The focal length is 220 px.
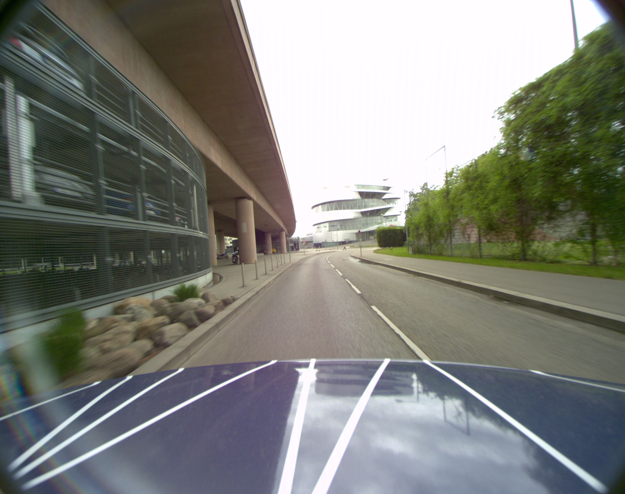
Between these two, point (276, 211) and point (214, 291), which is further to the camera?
point (276, 211)

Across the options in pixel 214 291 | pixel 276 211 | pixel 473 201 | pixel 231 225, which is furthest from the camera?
pixel 231 225

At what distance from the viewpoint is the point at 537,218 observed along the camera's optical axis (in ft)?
31.9

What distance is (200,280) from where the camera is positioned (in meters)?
9.75

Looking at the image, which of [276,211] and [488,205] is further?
[276,211]

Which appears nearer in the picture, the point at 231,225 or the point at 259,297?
the point at 259,297

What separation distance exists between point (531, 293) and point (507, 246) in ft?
23.7

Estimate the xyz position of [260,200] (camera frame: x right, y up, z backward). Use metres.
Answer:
(-7.43, 6.86, -30.63)

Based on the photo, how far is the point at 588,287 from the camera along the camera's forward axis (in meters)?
5.89

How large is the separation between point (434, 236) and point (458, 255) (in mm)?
2584

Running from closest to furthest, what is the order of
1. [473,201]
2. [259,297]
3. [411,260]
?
1. [259,297]
2. [473,201]
3. [411,260]

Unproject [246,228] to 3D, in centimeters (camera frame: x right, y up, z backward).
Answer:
(-770, 243, -2506)

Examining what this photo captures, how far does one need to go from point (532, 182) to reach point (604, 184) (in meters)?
2.50

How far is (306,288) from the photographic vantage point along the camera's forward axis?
8.80m

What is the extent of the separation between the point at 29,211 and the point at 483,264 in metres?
16.2

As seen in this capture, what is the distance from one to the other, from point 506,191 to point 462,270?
15.1ft

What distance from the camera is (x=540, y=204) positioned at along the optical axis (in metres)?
9.11

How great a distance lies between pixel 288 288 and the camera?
9.04m

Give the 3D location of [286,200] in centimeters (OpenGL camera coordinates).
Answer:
(-508, 897, -4030)

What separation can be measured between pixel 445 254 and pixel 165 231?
57.6 feet

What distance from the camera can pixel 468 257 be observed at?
1444 centimetres

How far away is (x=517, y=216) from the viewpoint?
1031cm

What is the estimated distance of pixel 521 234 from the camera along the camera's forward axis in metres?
10.4
